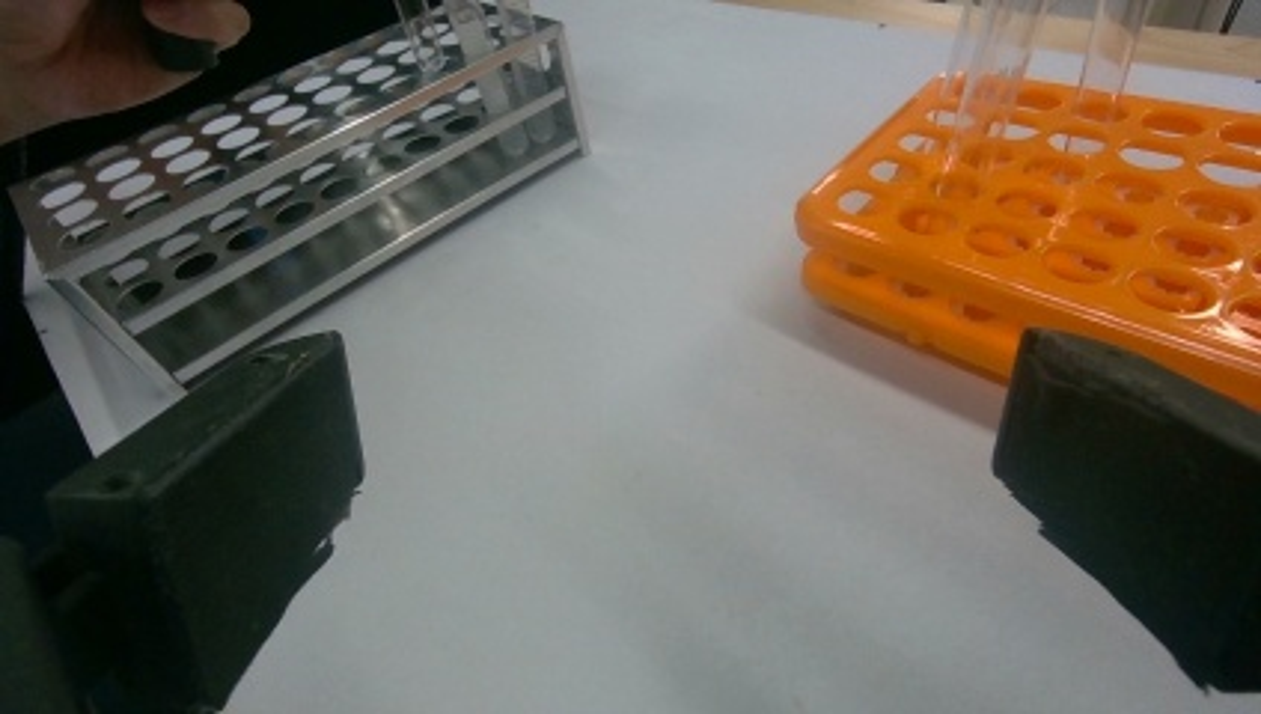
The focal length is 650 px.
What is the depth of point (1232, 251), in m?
0.18
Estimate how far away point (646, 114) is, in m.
0.40
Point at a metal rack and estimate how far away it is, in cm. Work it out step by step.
Location: (295, 191)
Edges: (66, 300), (571, 82)
Size in pixels = sqrt((571 - 66)**2 + (300 - 82)**2) = 550 px
True size ~ 24.1 cm
Depth = focal length * true size / size in pixels = 650 * 24.1 / 550 = 28.5 cm
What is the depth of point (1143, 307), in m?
0.17
